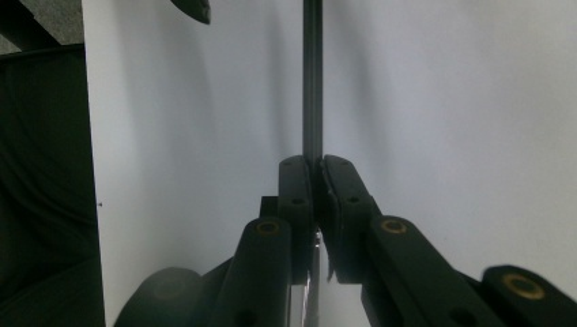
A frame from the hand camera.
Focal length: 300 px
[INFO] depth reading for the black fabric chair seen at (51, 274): 26 cm.
